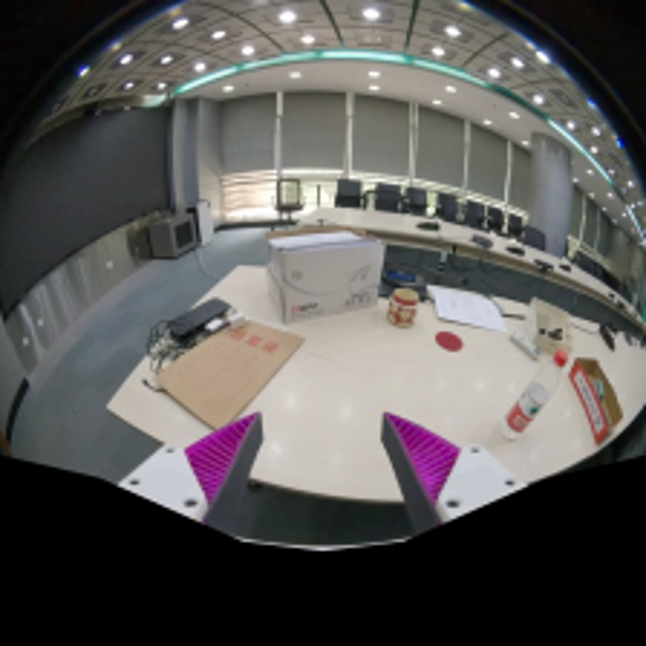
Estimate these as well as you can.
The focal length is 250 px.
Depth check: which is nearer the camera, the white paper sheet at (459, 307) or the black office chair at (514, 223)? The white paper sheet is the nearer one.
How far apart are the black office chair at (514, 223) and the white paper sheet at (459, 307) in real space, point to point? It comes to 583.8 centimeters.
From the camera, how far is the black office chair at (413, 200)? Around 432.7 centimeters.
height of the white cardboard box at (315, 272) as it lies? It stands 21.9 centimeters high.
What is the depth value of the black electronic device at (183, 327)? Looks like 63.8 centimeters.
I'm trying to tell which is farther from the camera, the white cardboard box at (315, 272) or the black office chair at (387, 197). The black office chair is the farther one.
